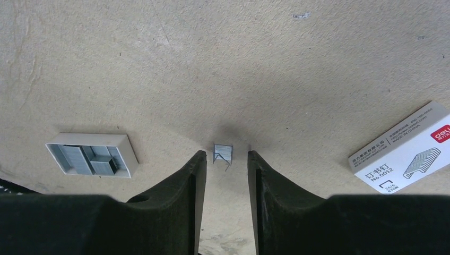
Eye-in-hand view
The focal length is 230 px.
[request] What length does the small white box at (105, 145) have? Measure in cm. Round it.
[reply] roughly 6 centimetres
